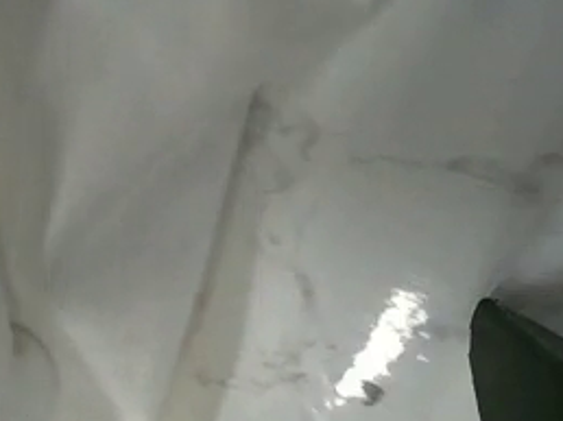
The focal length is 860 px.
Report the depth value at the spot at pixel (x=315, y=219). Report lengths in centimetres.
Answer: about 16.8 centimetres
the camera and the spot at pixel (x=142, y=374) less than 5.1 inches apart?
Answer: no
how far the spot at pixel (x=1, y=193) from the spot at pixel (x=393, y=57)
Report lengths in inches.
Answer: about 2.8 inches
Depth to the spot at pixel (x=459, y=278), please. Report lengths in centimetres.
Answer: about 15.4 centimetres
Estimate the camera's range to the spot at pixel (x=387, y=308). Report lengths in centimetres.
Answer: about 16.7 centimetres
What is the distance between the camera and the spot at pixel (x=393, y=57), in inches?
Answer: about 5.7 inches
